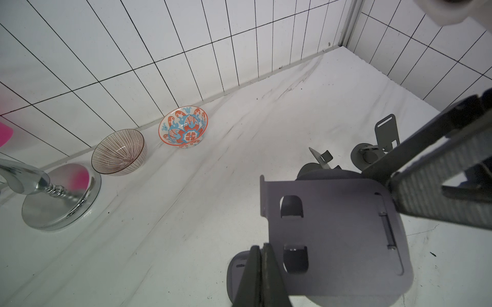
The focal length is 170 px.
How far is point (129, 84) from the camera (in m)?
0.449
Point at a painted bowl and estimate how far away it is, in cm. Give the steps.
Location: (183, 125)
Edge pixels: (163, 119), (204, 133)
Span in the image = √((204 − 163)² + (133 − 119)²) = 43 px
Physical span ≈ 11.0 cm
Depth = focal length × physical span / span in the image = 170 × 11.0 / 43 = 43.5 cm
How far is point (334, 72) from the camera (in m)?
0.575
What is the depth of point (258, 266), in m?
0.076
